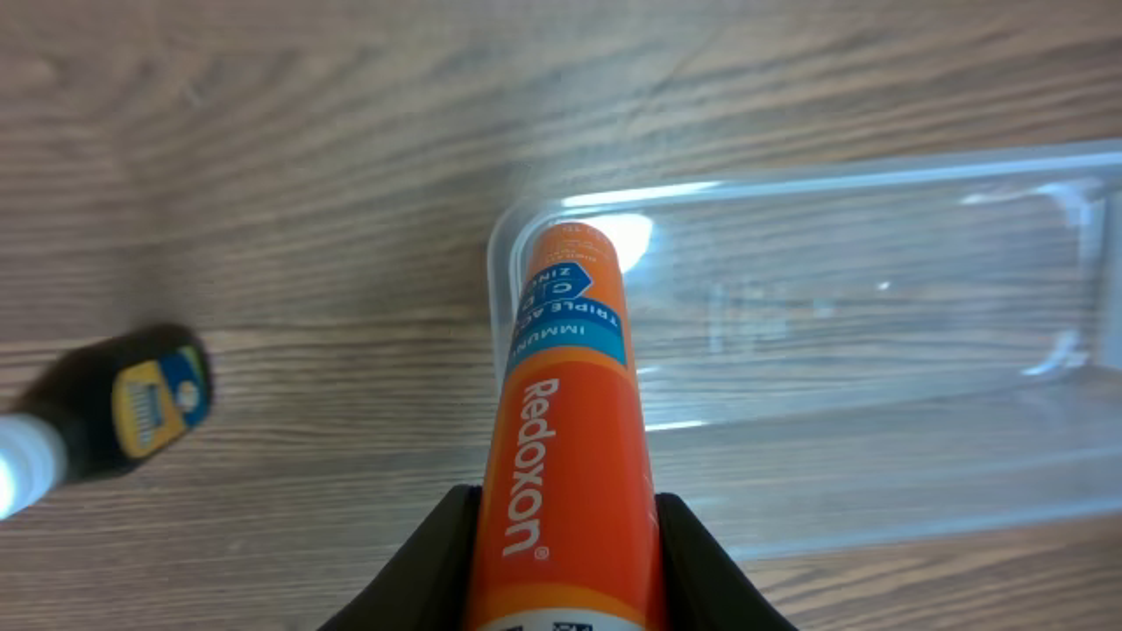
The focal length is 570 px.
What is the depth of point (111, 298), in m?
0.261
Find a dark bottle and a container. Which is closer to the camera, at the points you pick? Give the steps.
Dark bottle: at (123, 395), depth ≈ 21.3 cm
Container: at (873, 300), depth ≈ 29.2 cm
Compare the depths: 21.3 < 29.2
Answer: dark bottle
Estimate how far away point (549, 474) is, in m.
0.080
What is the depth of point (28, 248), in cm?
25.4
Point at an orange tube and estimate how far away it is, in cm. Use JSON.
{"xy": [567, 563], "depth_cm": 6.8}
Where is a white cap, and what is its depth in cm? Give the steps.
Position in the image: (32, 449)
Edge pixels: (33, 416), (33, 503)
Apparent size = 503 − 416 = 87 px
Actual size ≈ 2.7 cm
Distance from the camera = focal length × actual size ÷ apparent size = 570 × 2.7 ÷ 87 = 17.7 cm
